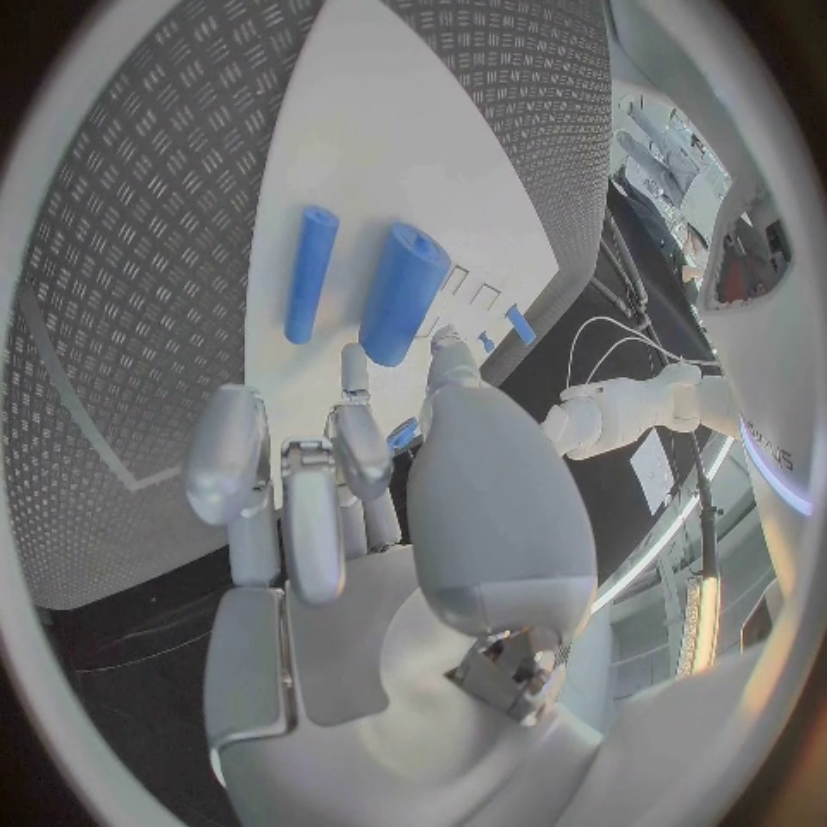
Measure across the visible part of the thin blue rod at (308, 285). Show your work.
Real span ≈ 4.7 cm
Edges: (299, 342), (322, 208)
Apparent span = √((322 − 299)² + (342 − 208)²) = 136 px
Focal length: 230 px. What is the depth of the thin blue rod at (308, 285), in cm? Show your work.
Distance = focal length × real span ÷ apparent span = 230 × 4.7 ÷ 136 = 7.9 cm
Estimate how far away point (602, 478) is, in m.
0.842
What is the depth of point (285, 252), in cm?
8.2
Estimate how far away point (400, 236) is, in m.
0.095
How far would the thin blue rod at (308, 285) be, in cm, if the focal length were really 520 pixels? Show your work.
Distance = focal length × real span ÷ apparent span = 520 × 4.7 ÷ 136 = 18.0 cm
